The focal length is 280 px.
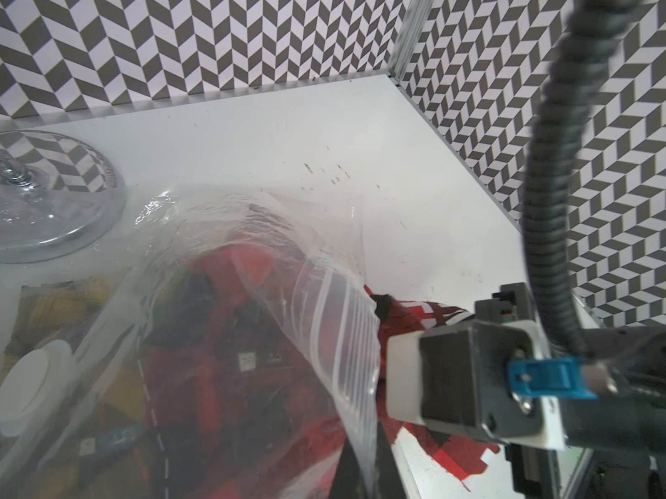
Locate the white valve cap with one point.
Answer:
(33, 384)

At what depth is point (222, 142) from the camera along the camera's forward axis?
423mm

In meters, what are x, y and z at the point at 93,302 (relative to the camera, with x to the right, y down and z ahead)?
(-0.228, 0.048, 0.271)

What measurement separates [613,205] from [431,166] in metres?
0.309

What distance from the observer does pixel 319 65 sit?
1.838 ft

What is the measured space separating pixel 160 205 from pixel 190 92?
209 mm

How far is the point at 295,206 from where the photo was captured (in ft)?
1.326

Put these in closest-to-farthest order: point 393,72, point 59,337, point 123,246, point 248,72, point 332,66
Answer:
1. point 59,337
2. point 123,246
3. point 248,72
4. point 332,66
5. point 393,72

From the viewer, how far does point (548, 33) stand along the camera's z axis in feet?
1.474

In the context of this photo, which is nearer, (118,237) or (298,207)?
(118,237)

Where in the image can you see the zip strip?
[342, 327]

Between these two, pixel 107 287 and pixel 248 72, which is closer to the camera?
pixel 107 287

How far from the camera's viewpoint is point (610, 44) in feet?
0.179

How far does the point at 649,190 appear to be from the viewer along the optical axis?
0.427m

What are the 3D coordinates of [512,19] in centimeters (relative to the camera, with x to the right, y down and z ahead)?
(30.8, -36.9, 48.1)

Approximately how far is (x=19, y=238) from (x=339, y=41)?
552mm

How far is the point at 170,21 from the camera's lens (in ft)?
1.221

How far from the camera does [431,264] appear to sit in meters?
0.432

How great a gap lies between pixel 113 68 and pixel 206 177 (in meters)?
0.169
